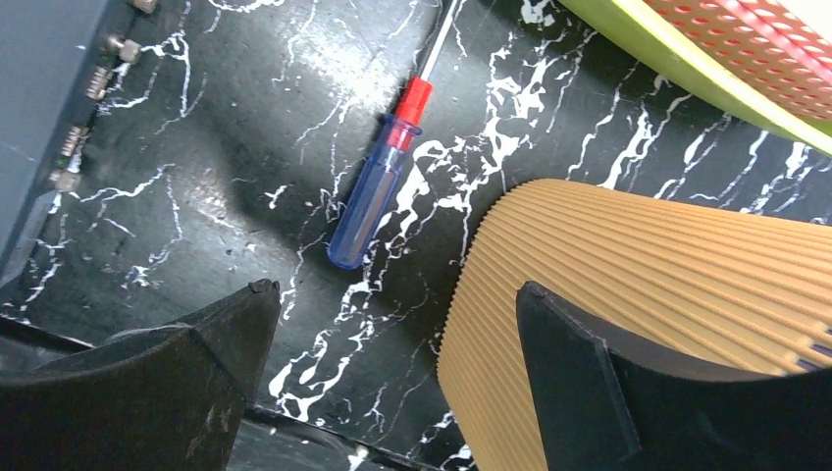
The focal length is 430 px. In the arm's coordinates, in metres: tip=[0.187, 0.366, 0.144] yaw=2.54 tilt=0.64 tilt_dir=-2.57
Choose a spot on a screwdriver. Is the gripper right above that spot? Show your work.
Screwdriver: pixel (380, 176)
Going straight down, the gripper lands at: (347, 216)
Error right in the picture: about 0.019 m
Error up in the picture: about 0.024 m
Picture right, in the arm's axes = (cos(yaw), sin(yaw)) = (cos(2.54), sin(2.54)) = (-0.824, 0.566)
Picture up, in the arm's axes = (-sin(yaw), cos(yaw)) = (-0.566, -0.824)
Move = error right * picture right + error up * picture up = 0.019 * (-0.824, 0.566) + 0.024 * (-0.566, -0.824) = (-0.029, -0.009) m
Goal = tip + move = (0.187, 0.366) + (-0.029, -0.009) = (0.158, 0.357) m
Distance to move = sqrt((-0.029)^2 + (-0.009)^2) = 0.030 m
Lined up (within 0.02 m)? 0.030 >= 0.02, so no
